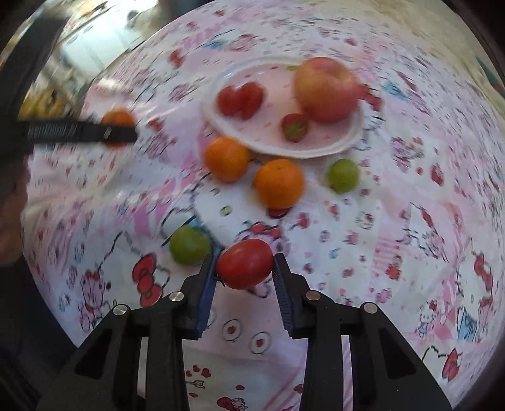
Of the apple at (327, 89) and the red fruit at (246, 263), the smaller one in real life is the red fruit.
To reach the white plate at (260, 133), the pink Hello Kitty cloth at (97, 251) would have to move horizontally in the image, toward the right.
To place the pink Hello Kitty cloth at (97, 251) at the red fruit at (246, 263), the robot would have to move it horizontally to the right in the image.
In terms of distance from the viewer, the apple is, compared with the red fruit at (246, 263), farther.
To reach the pink Hello Kitty cloth at (97, 251), the apple would have to move horizontally in the image, toward the left.
The way the apple must go, vertically in the frame, to land at the red fruit at (246, 263) is down.
